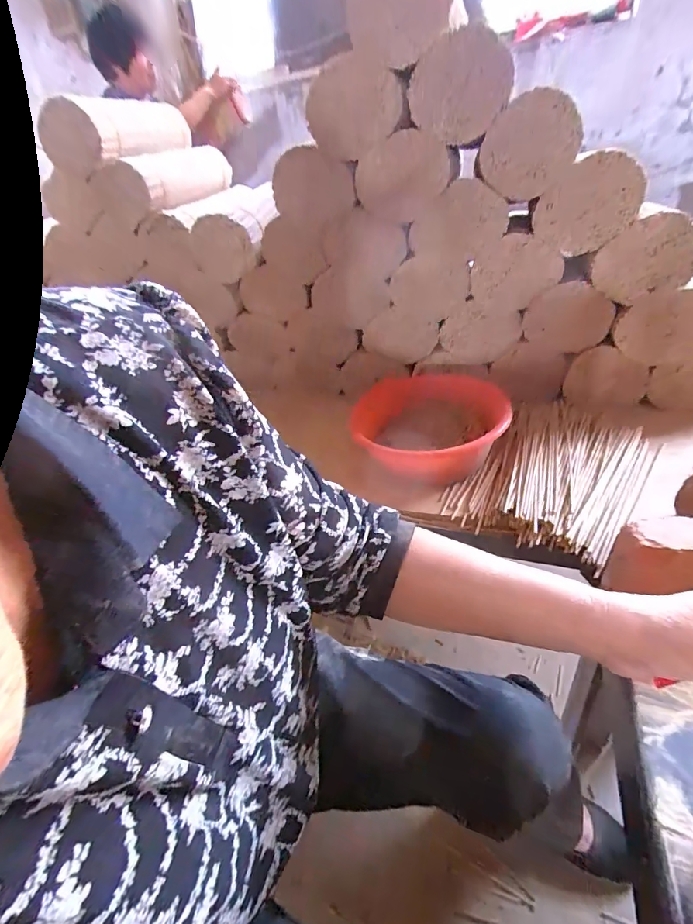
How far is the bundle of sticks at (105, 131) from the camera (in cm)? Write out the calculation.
Edges: (37, 136), (192, 142)
True size ≈ 32.6 cm
Size in the image = √((192 - 37)² + (142 - 136)²) = 155 px
Focal length ≈ 430 px
Distance from the camera = focal length × true size / size in the image = 430 × 32.6 / 155 = 90.4 cm
